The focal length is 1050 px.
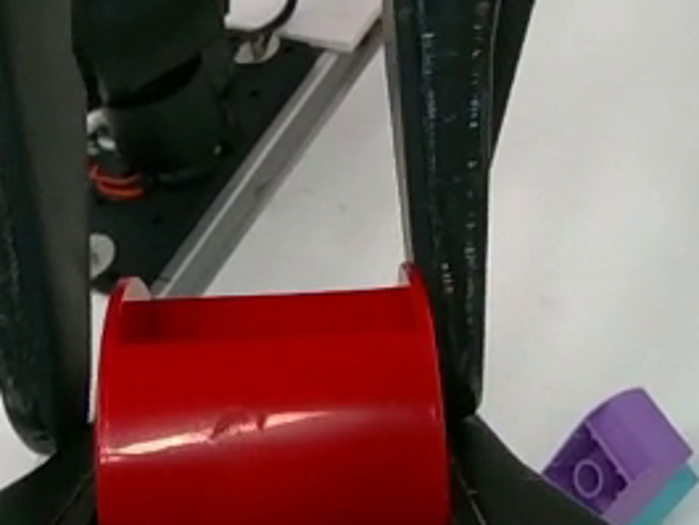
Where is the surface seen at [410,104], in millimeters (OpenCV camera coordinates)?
(7, -17, 113)

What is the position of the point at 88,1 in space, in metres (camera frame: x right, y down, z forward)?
(-0.116, -0.116, 0.460)

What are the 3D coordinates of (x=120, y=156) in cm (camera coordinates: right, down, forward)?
(-12.4, -5.7, 56.0)

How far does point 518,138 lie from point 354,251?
0.108 m

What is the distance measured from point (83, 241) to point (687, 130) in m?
0.455

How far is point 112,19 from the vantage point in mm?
465

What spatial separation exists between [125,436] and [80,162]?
4.9 centimetres

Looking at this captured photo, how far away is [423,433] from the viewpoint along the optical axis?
97 mm

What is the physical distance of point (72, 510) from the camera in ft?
0.312

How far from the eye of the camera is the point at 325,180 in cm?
55.8

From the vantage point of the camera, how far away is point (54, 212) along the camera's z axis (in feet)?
0.388

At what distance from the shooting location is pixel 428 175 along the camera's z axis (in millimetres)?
114

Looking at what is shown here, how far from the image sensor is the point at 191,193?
559mm

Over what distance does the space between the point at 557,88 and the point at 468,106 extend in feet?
1.554

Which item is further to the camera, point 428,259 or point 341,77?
point 341,77

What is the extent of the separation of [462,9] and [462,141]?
1.4 cm

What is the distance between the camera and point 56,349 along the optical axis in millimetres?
116

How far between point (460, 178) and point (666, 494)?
30.6 centimetres

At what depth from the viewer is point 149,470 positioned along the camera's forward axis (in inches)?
3.75
